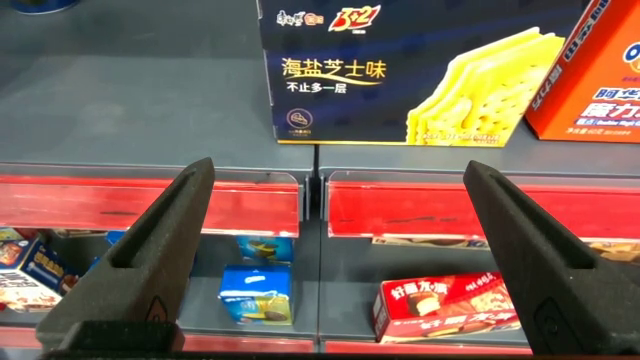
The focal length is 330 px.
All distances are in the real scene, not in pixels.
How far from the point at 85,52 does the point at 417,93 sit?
30.3cm

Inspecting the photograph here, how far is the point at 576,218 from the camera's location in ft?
0.689

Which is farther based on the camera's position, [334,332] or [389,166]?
[334,332]

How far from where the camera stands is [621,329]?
2.47 inches

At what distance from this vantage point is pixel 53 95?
266mm

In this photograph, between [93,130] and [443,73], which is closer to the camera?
[443,73]

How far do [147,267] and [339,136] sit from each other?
0.164 m

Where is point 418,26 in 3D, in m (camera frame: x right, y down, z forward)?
(0.051, -0.077, 0.164)

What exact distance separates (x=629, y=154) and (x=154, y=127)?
33.3 cm

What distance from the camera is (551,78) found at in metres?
0.212

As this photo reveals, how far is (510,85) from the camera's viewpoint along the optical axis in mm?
186

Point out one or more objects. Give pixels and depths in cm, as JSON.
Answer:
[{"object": "dark-blue cracker box", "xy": [400, 69], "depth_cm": 18.2}]

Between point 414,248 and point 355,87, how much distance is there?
46.6cm

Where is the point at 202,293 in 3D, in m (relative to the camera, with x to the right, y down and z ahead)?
(-0.195, 0.194, 0.549)

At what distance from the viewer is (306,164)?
21.8 cm

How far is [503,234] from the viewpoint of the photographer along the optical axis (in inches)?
3.89

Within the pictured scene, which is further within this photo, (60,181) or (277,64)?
(60,181)

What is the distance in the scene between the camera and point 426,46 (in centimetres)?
17.2
